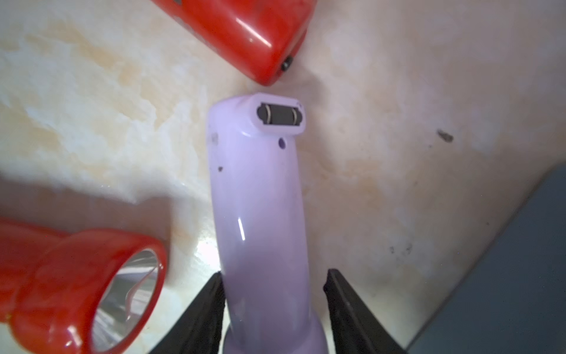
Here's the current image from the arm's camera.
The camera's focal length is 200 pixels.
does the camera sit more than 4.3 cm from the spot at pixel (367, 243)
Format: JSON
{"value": true}
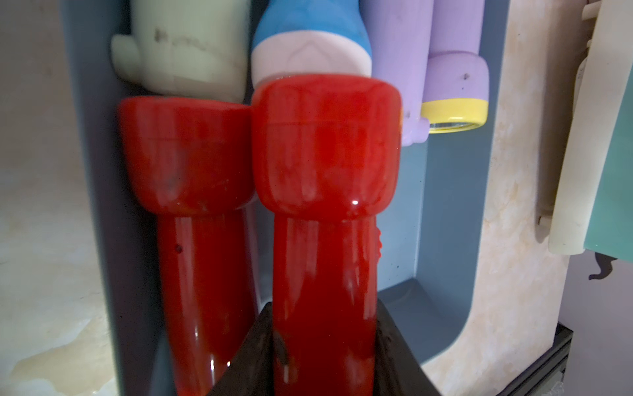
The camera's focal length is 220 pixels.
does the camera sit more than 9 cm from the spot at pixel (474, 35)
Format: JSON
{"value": true}
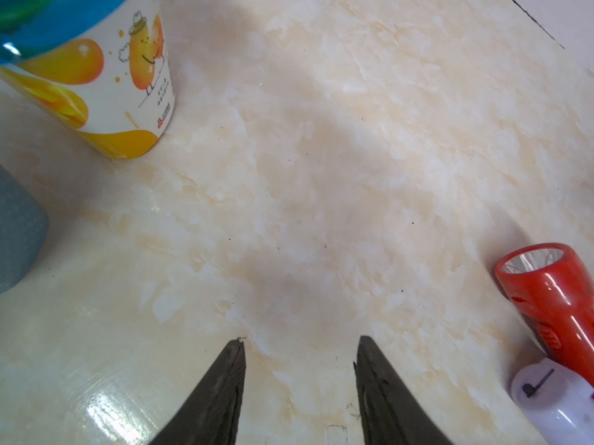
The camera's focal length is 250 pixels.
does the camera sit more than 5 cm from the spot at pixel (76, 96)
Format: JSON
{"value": true}
